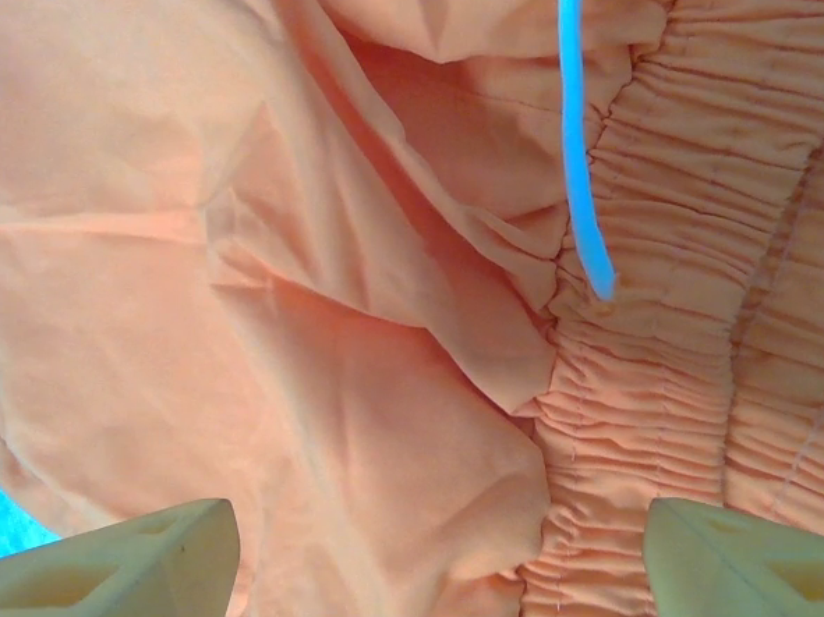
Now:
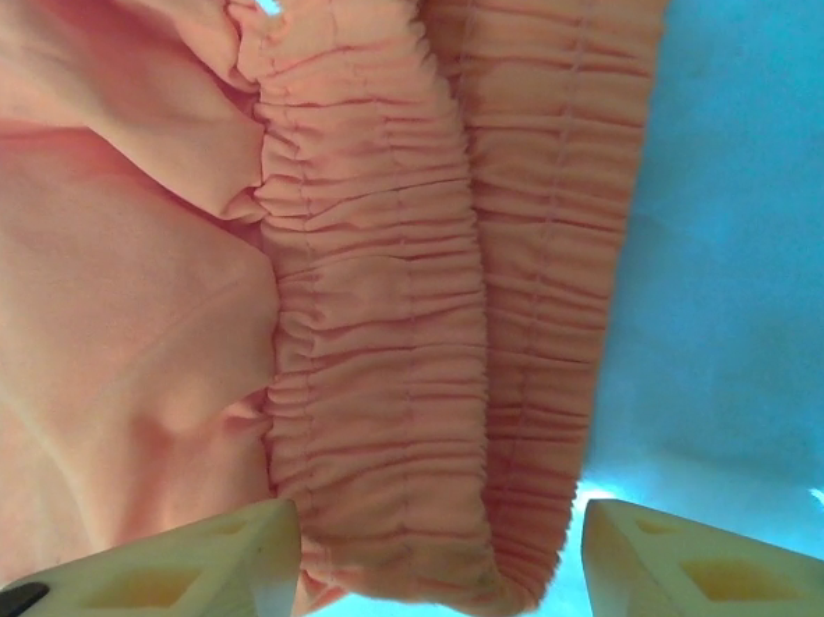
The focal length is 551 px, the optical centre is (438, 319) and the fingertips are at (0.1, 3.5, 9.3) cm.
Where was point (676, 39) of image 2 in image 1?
out of view
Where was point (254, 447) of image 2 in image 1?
[511, 612]
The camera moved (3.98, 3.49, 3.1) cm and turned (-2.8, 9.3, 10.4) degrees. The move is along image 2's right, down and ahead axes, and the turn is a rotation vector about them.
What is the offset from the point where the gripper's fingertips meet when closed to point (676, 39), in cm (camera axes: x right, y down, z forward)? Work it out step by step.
Match in image 1: out of view, so can't triangulate
Estimated depth ≈ 9.4 cm
Right of the camera = (x − centre x) × depth ÷ focal length = (676 − 438) × 9.4 ÷ 551 = 4.1 cm
Down from the camera = (y − centre y) × depth ÷ focal length = (39 − 319) × 9.4 ÷ 551 = -4.8 cm
Offset = (right, down, depth) − fingertips = (4.1, -4.8, 9.4) − (0.1, 3.5, 9.3) = (4.0, -8.3, 0.1) cm
Between the fingers? no
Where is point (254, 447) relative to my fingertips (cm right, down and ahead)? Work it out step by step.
Match in image 1: (511, 612)
Lens distortion: small
Without the rotation = (511, 612) rotated by (2.8, -9.3, -10.4) degrees = (468, 565)
Shift in x = 468 − 254 = 214 px
Pixels from centre = 468 − 438 = 30 px
Depth = (focal length × move right − pixels from centre × move ahead) ÷ shift = (551 × 3.98 − 30 × 3.1) ÷ 214 = (2192.98 − 93) ÷ 214 = 2099.98 ÷ 214 = 9.8 cm
Right of the camera = (x − centre x) × depth ÷ focal length = (254 − 438) × 9.8 ÷ 551 = -3.3 cm
Down from the camera = (y − centre y) × depth ÷ focal length = (447 − 319) × 9.8 ÷ 551 = 2.3 cm
Offset = (right, down, depth) − fingertips = (-3.3, 2.3, 9.8) − (0.1, 3.5, 9.3) = (-3.4, -1.2, 0.5) cm
Between the fingers? maybe
